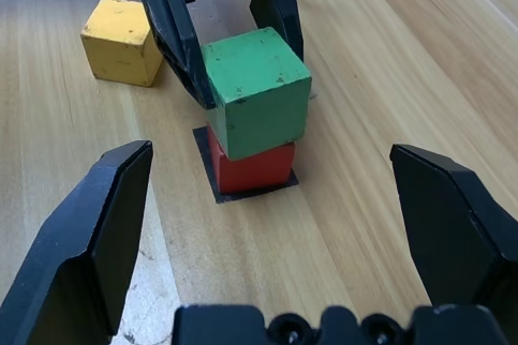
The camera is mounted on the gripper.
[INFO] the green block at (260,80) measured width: 4.2 centimetres
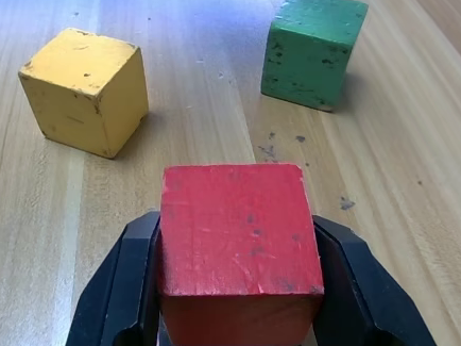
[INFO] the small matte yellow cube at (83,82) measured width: 5.9 centimetres
